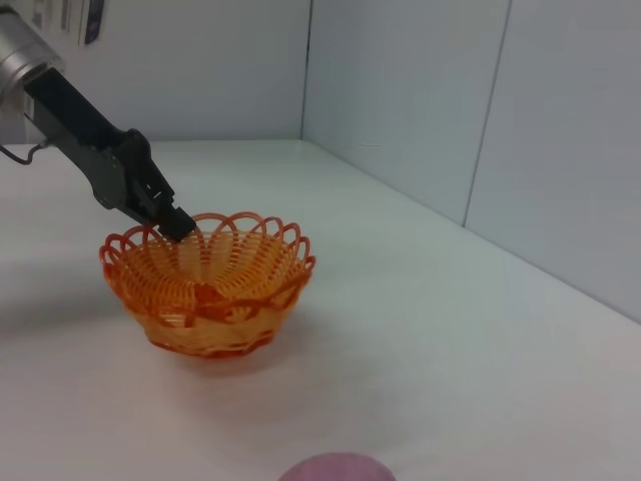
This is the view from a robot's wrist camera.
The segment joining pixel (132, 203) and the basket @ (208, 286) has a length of 0.077 metres.
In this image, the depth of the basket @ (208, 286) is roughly 0.427 metres.
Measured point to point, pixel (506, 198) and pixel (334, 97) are 0.360 metres apart.
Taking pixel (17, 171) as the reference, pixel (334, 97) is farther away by 0.188 metres.
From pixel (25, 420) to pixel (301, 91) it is 0.720 metres.
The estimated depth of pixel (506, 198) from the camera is 0.605 metres.
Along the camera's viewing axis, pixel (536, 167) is 0.567 metres out.
